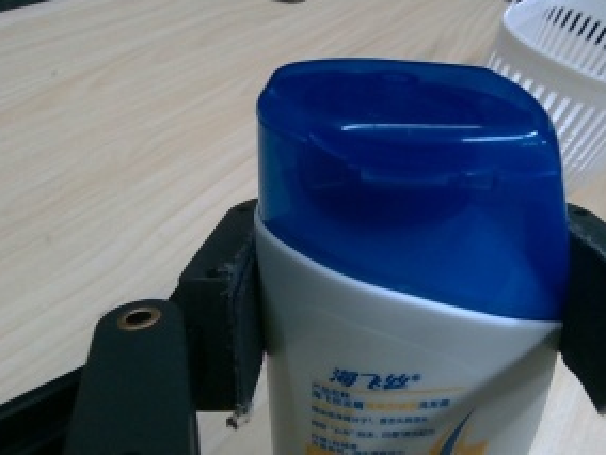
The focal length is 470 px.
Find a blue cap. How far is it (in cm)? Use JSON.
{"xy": [410, 174], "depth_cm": 6.5}
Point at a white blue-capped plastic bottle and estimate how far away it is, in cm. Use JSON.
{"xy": [412, 233], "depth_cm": 6.7}
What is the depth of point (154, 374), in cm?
5.5
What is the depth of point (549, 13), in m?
0.366
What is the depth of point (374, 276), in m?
0.069
